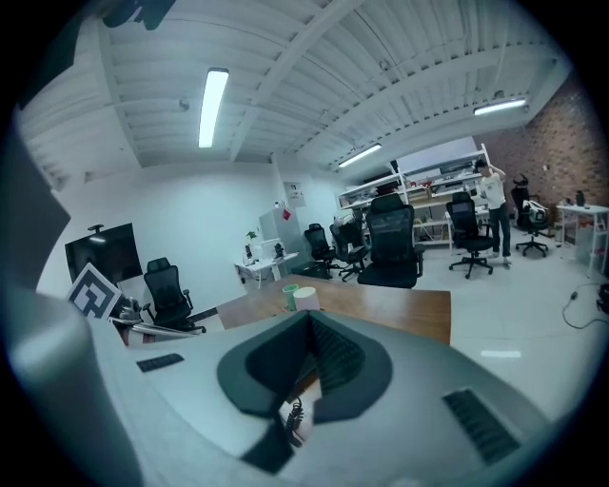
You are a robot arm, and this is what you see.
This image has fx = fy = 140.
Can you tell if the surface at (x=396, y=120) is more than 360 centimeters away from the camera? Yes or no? no
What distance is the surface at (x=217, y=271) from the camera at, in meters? 2.115 meters
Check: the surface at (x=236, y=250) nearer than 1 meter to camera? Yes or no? no
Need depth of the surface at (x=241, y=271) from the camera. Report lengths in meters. 2.342 meters
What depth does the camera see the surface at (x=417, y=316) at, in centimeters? 32.9 centimeters
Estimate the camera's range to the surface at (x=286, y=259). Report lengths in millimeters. 1657 millimeters
